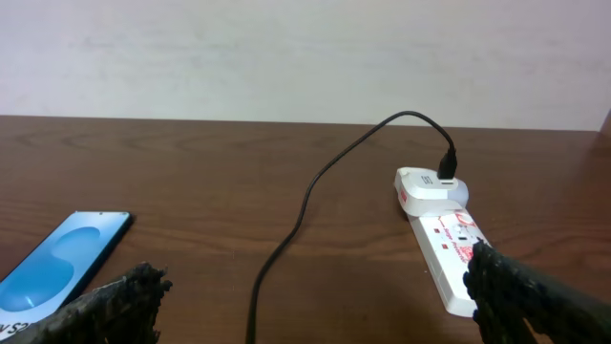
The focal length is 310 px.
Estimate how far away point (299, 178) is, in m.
0.448
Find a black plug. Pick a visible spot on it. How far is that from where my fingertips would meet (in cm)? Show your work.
Where the fingertips would meet: pixel (302, 284), depth ≈ 9.5 cm
Black plug: pixel (449, 162), depth ≈ 33.6 cm
Ahead = object depth − fingertip depth = 33.6 − 9.5 = 24.1 cm
Right of the fingertips ≈ 16.0 cm
Down from the fingertips ≈ -4.3 cm
Distance = √(ahead² + right² + down²) = √(24.1² + 16.0² + (-4.3)²) = 29.2 cm
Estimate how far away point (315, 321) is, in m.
0.259
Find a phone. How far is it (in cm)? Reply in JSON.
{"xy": [48, 281], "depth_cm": 27.8}
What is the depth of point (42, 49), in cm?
56.3
